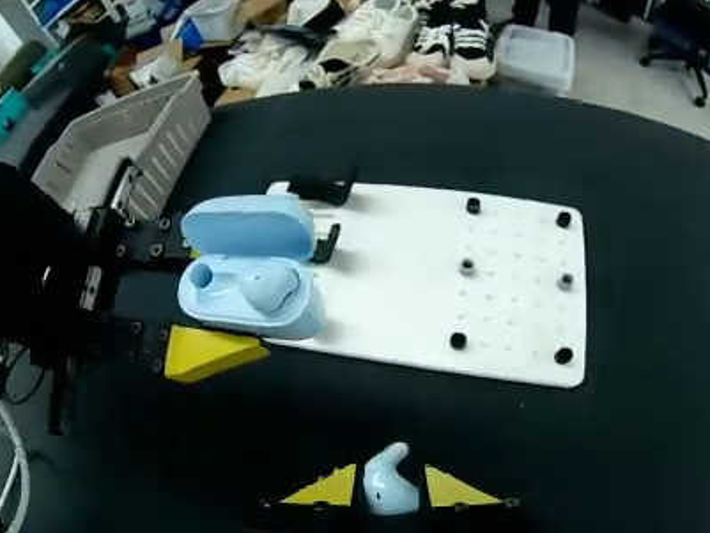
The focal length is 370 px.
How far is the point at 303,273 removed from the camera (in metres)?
0.12

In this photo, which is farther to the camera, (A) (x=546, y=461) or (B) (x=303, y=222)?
(A) (x=546, y=461)

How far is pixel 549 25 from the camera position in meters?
1.39

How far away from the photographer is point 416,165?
35.7 cm

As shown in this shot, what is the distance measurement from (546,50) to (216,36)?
156.2cm

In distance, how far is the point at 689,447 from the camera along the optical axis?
0.18 metres

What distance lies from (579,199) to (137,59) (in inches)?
90.03

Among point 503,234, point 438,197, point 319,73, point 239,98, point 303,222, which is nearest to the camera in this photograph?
point 303,222

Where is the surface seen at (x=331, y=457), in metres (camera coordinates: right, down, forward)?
(-0.019, 0.140, 0.250)

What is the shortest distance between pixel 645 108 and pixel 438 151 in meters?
1.78

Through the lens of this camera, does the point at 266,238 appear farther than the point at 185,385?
No

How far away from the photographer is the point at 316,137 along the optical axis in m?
0.41

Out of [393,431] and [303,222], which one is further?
[393,431]

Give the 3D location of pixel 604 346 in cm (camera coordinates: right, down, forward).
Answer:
(19.5, 5.6, 24.1)

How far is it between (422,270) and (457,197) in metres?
0.08

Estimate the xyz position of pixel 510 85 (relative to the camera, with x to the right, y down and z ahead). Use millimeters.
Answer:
(569, -722, 1236)

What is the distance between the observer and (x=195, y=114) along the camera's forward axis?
0.45 meters

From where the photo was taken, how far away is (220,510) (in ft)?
0.81

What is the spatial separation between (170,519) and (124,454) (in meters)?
0.08

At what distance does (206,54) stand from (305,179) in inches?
70.75

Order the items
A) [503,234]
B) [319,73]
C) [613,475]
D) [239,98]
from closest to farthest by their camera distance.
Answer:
[613,475] < [503,234] < [319,73] < [239,98]

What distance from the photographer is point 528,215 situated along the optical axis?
0.980 ft

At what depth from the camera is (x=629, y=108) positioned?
1.34 m
